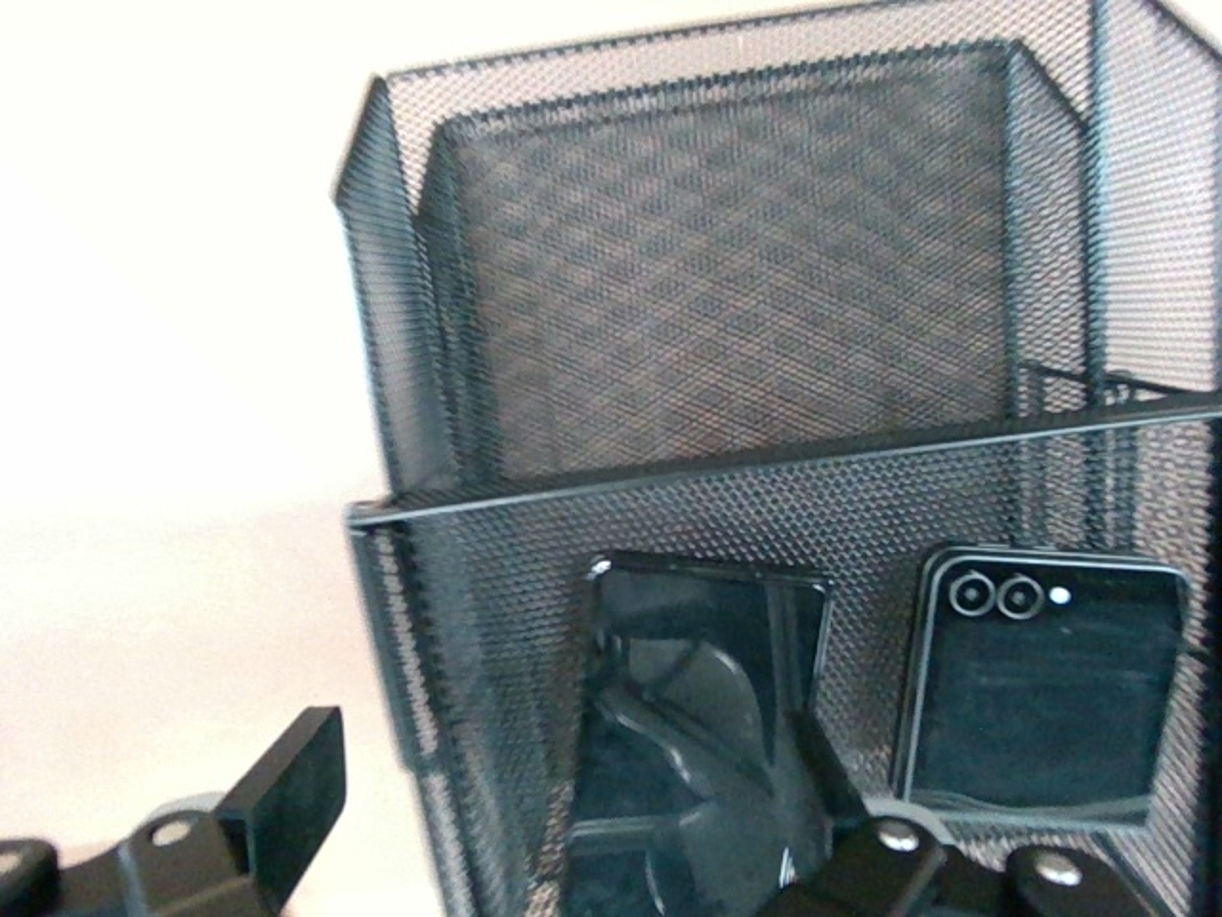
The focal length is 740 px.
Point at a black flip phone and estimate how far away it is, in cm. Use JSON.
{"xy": [1045, 650], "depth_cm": 20.9}
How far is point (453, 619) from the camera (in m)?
0.230
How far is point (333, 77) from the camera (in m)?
0.317
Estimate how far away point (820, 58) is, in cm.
30.9
